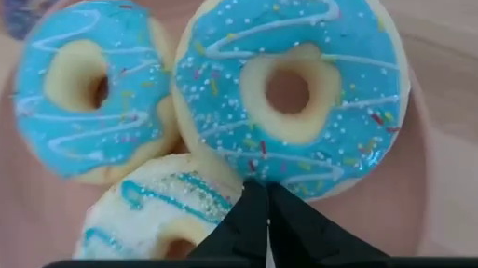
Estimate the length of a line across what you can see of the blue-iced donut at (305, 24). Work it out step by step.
Real size ≈ 8.2 cm
Opposite edges: (173, 86), (409, 86)
Apparent size = 409 - 173 = 236 px
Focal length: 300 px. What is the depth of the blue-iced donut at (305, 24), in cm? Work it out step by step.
Depth = focal length × real size / apparent size = 300 × 8.2 / 236 = 10.4 cm
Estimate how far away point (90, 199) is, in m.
0.16
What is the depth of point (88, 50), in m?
0.12
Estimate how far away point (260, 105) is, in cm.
10.7
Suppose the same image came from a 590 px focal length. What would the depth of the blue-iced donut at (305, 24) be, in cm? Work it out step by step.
Depth = focal length × real size / apparent size = 590 × 8.2 / 236 = 20.5 cm
